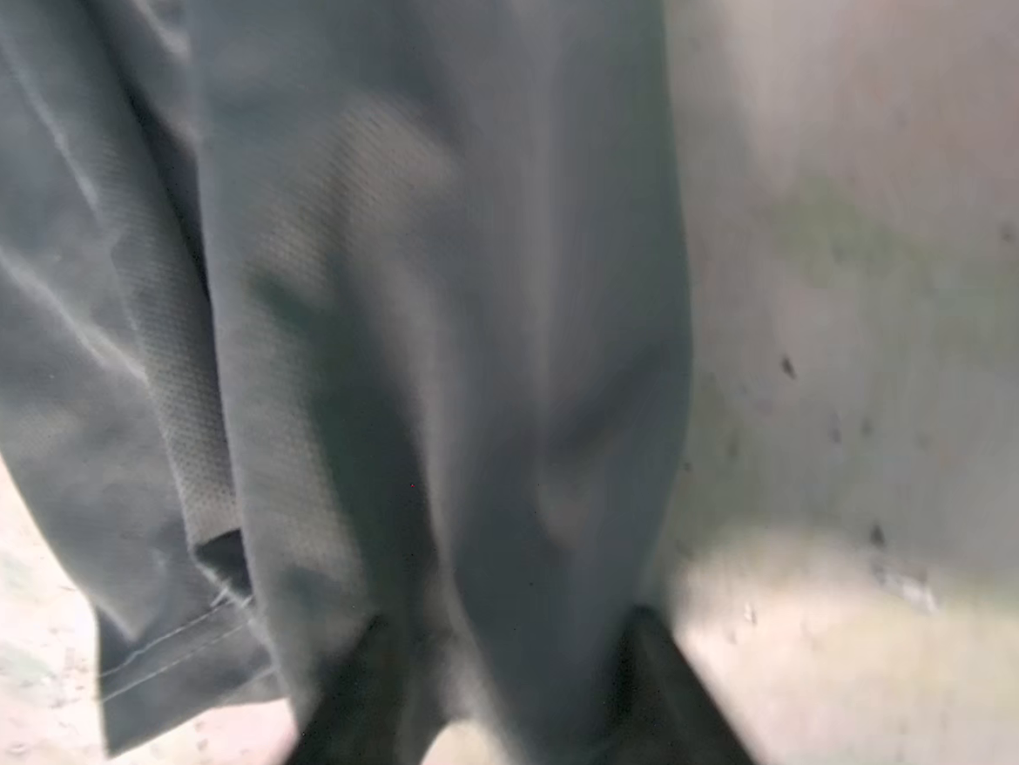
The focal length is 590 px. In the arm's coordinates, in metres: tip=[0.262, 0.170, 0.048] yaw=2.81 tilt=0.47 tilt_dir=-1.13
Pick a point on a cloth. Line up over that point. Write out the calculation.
Cloth: at (223, 32)
Spot straight below the gripper: (555, 528)
Error right in the picture ≈ -0.058 m
Error up in the picture ≈ 0.095 m
Picture right, in the arm's axes = (cos(yaw), sin(yaw)) = (cos(2.81), sin(2.81)) = (-0.946, 0.326)
Picture up, in the arm's axes = (-sin(yaw), cos(yaw)) = (-0.326, -0.946)
Move = error right * picture right + error up * picture up = -0.058 * (-0.946, 0.326) + 0.095 * (-0.326, -0.946) = (0.024, -0.109) m
Goal = tip + move = (0.262, 0.170) + (0.024, -0.109) = (0.286, 0.061) m
Distance to move = sqrt(0.024^2 + (-0.109)^2) = 0.112 m
Lined up already (within 0.02 m)? 0.112 >= 0.02, so no
